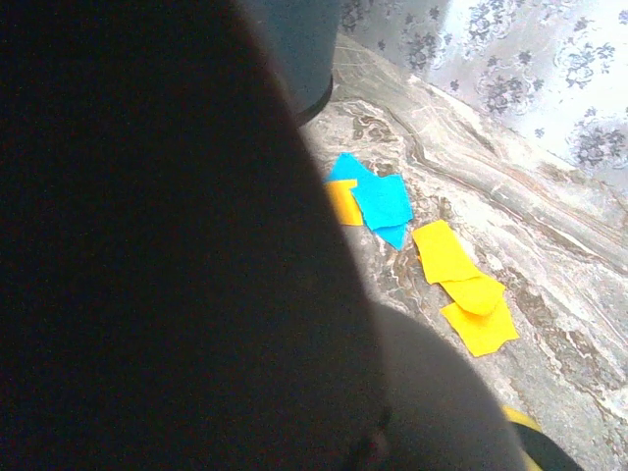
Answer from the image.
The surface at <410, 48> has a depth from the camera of 492 millimeters.
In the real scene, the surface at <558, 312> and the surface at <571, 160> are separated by 208 millimeters, point to point.
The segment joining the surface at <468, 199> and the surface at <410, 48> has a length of 233 millimeters.
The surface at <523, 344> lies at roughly 303 millimeters from the camera.
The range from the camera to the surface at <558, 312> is 323 millimeters.
